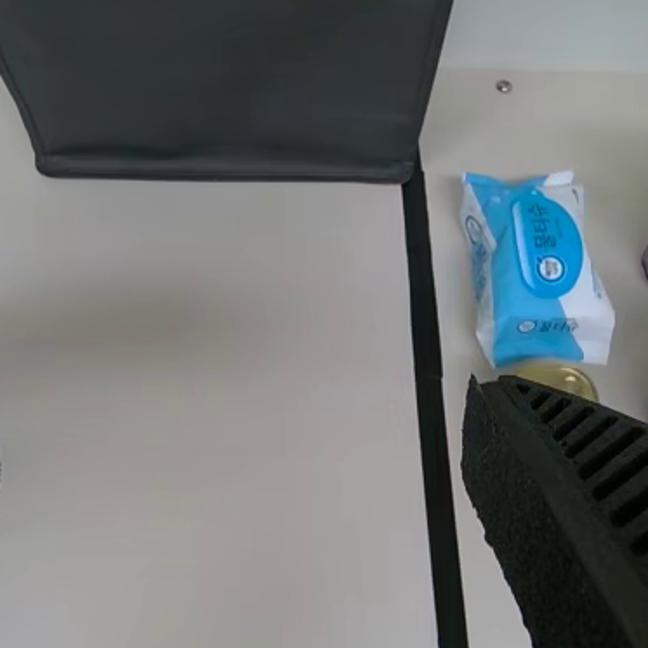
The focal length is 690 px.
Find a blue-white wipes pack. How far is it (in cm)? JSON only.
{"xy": [542, 301], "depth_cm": 44.5}
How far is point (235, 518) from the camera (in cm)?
43.1
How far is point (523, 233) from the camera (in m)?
0.456
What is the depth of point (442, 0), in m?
0.404
